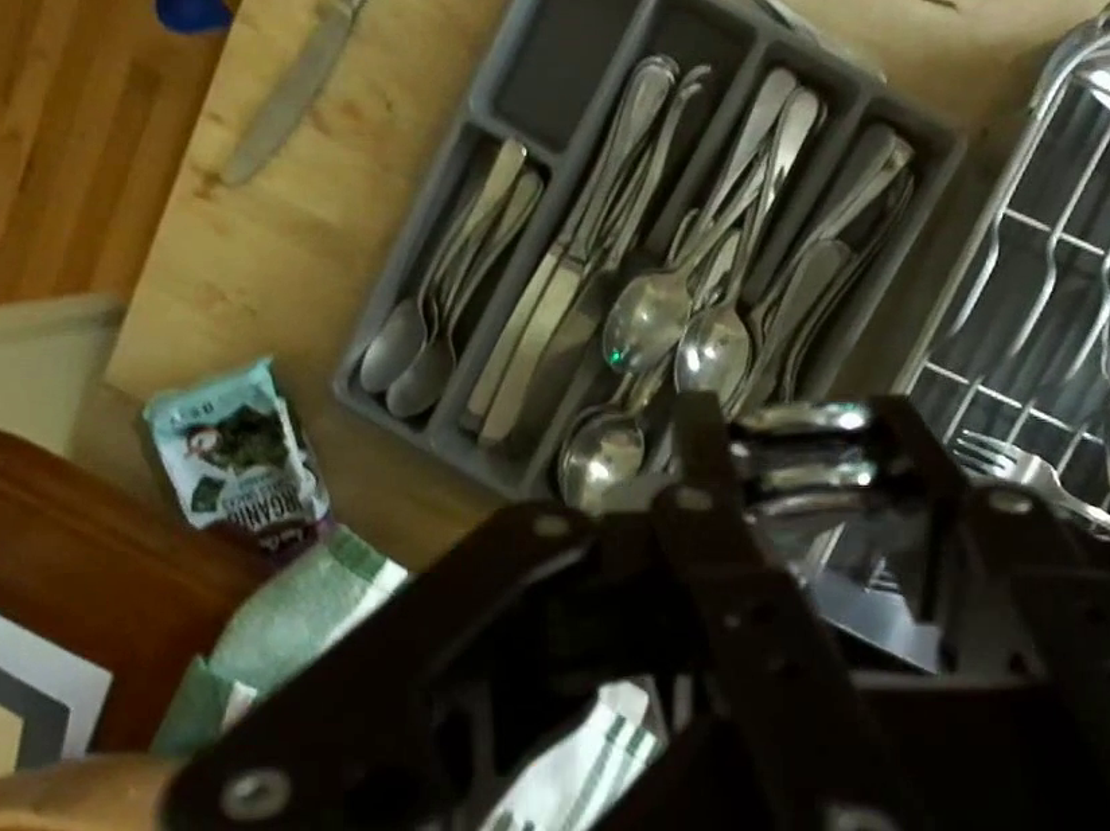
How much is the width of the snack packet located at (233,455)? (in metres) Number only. 0.090
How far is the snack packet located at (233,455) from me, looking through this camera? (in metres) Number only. 0.610
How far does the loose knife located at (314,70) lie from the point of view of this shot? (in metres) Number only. 0.601
